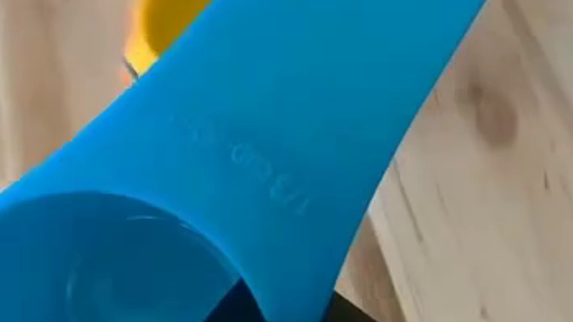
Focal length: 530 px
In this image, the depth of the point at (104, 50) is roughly 11.6 in.
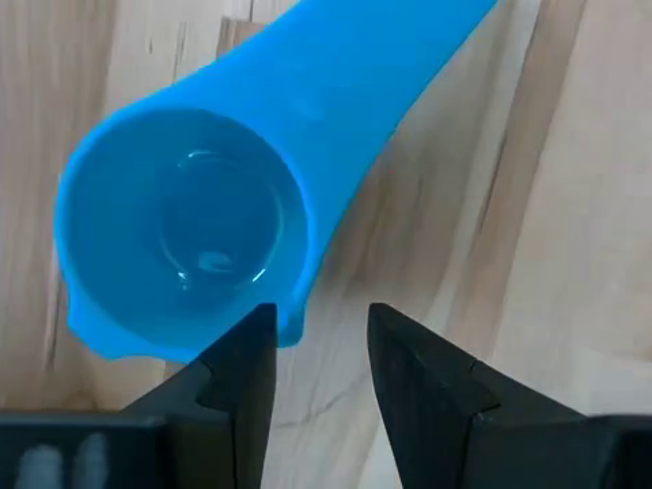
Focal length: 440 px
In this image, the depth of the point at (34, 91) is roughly 5.2 in.
